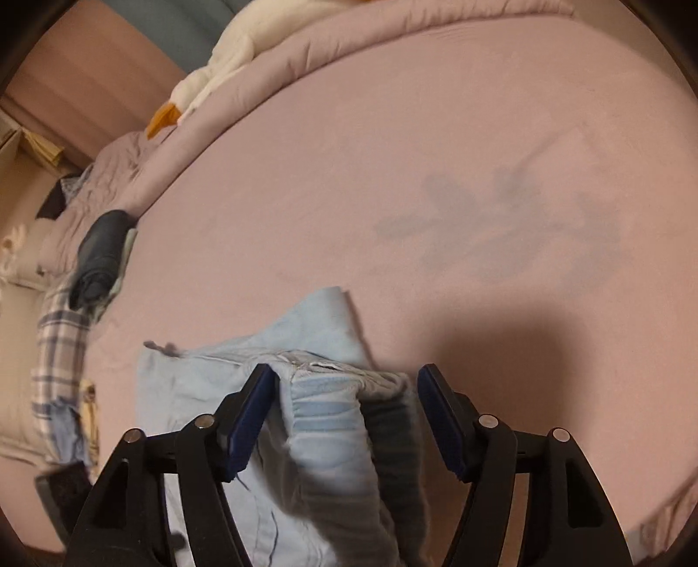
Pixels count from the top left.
the depth at point column 313, row 279?
[A] 5.3cm [B] 17.8cm [C] 9.7cm [D] 32.6cm
B
In this image, is point column 552, row 246 over 6.5cm away from the camera?
[A] No [B] Yes
B
Find the depth of point column 287, row 343.
[A] 15.1cm [B] 8.7cm
A
Give me the depth of point column 384, row 267.
[A] 15.7cm [B] 8.9cm
A
Along the viewing direction, how far away is point column 557, row 262?
[A] 7.3cm [B] 3.4cm [C] 10.8cm [D] 5.0cm
C
